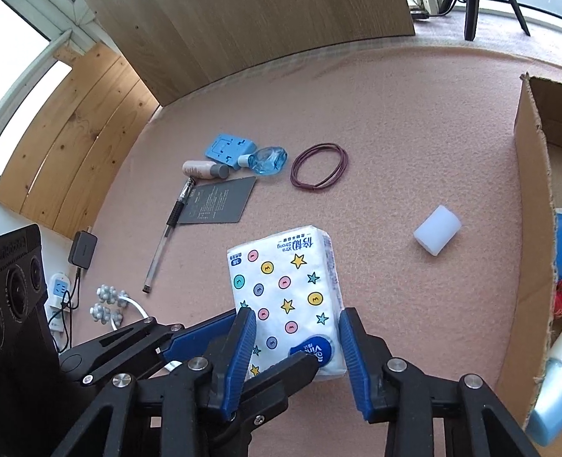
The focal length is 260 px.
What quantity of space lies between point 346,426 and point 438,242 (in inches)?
5.24

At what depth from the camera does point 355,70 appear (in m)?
0.267

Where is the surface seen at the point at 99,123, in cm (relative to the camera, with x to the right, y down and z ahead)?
(-41.5, -24.6, 45.8)

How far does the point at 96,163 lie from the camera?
461mm

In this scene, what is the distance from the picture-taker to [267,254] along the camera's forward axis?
0.124m

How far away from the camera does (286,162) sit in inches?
9.82

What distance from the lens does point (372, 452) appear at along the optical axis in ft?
0.369

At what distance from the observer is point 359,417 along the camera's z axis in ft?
0.420

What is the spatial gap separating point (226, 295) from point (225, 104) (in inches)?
11.84

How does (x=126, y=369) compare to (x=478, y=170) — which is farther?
(x=478, y=170)

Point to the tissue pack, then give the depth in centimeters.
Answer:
[287, 291], 11.4 centimeters

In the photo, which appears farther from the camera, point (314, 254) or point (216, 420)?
point (314, 254)

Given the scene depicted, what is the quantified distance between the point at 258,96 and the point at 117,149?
14.78 inches

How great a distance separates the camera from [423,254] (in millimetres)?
155

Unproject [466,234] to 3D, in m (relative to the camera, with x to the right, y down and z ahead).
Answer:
(0.124, 0.002, 0.145)

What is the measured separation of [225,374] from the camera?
0.069 meters

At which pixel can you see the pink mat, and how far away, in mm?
(400, 122), 207 mm

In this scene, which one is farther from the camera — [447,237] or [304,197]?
[304,197]

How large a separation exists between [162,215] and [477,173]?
345mm
